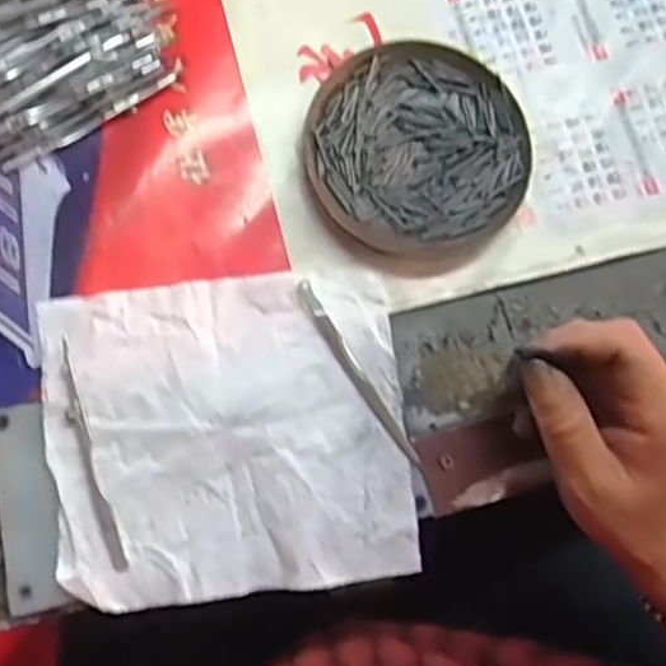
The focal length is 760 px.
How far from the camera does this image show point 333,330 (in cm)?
38.5

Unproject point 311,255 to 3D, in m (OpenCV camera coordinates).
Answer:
(-0.012, -0.041, 0.401)

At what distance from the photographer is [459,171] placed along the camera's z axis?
407 mm

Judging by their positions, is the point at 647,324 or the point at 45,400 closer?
the point at 45,400

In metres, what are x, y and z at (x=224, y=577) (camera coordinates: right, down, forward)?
(-0.052, 0.113, 0.368)

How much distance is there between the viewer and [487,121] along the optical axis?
16.23 inches

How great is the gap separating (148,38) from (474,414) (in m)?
0.263

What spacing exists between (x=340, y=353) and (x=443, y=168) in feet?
0.374

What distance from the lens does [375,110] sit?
1.335ft

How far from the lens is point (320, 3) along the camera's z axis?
42.2 centimetres

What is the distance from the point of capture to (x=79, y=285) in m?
0.380

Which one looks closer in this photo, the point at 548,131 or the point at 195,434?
the point at 195,434

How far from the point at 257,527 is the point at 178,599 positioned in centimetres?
4.8

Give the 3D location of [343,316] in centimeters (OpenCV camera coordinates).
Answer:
(0.4, -0.9, 39.3)

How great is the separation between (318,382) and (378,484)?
0.184 feet

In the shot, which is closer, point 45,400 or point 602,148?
point 45,400

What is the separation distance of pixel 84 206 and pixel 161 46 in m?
0.100

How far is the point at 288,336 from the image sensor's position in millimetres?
388

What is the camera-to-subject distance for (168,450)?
0.371 m

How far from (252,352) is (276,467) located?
0.186 ft

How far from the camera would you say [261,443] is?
37.2 cm
